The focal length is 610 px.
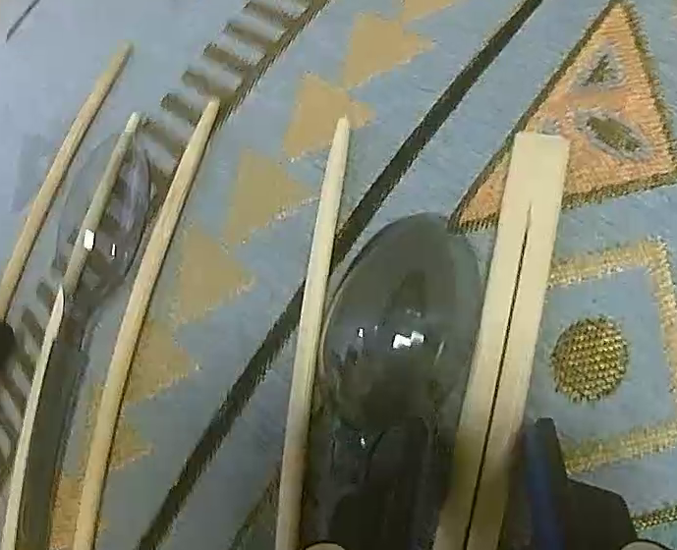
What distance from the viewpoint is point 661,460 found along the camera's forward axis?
111mm

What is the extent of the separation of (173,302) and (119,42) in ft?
0.392

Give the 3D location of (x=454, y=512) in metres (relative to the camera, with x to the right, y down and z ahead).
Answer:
(0.023, 0.051, 0.122)

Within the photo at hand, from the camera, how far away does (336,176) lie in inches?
6.21

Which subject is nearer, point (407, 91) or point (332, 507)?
point (332, 507)

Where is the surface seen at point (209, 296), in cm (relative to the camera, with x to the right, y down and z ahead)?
(-3.6, 0.5, 16.3)

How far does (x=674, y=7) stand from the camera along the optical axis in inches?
5.64

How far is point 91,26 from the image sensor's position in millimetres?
231

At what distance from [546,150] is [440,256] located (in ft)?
0.125

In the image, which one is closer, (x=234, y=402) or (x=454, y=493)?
(x=454, y=493)

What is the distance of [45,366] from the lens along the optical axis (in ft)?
0.580

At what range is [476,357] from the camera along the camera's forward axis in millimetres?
131

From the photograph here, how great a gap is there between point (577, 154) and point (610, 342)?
48 millimetres

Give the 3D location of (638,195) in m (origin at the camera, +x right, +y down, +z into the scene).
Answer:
(0.071, -0.020, 0.131)

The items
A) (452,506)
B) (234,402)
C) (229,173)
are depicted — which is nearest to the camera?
(452,506)

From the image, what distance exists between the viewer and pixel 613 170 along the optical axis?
135 millimetres

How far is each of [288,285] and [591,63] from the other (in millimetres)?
100

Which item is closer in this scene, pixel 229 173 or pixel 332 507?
pixel 332 507

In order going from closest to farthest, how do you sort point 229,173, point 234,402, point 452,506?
point 452,506, point 234,402, point 229,173

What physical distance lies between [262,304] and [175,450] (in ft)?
0.150

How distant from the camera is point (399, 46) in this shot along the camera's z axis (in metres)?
0.169

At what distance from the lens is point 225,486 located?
5.72 inches

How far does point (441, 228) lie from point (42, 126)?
0.172m
